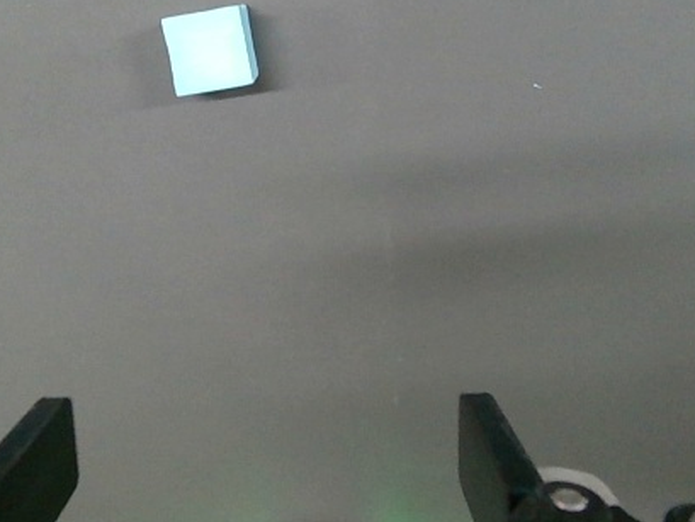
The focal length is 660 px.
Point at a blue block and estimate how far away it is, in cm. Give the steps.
Pixel: (209, 45)
Opposite edges: (170, 57), (252, 43)
Span in the image = sqrt((252 - 170)**2 + (57 - 43)**2) = 83 px
Actual span ~ 6.3 cm
Distance from the camera = focal length * actual span / span in the image = 660 * 6.3 / 83 = 50.1 cm
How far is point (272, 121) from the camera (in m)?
0.572
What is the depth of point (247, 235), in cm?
59.9
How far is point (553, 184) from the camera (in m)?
0.590
